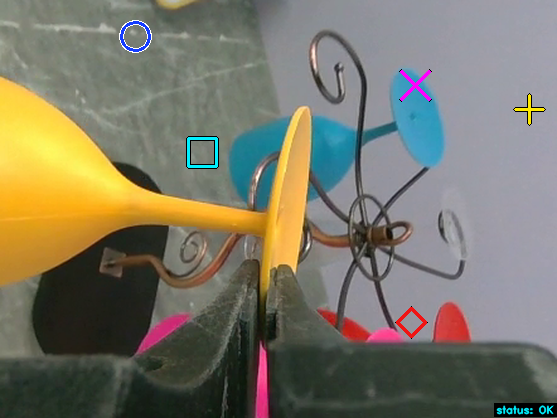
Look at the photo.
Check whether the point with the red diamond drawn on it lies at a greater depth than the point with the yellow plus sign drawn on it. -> Yep.
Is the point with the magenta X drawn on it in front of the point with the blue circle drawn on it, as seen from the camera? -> Yep.
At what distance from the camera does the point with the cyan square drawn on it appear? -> Approximately 65.2 centimeters.
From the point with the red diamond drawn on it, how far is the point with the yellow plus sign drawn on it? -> Approximately 34.0 centimeters.
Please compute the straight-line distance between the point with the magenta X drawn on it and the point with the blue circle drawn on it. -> Approximately 37.5 centimeters.
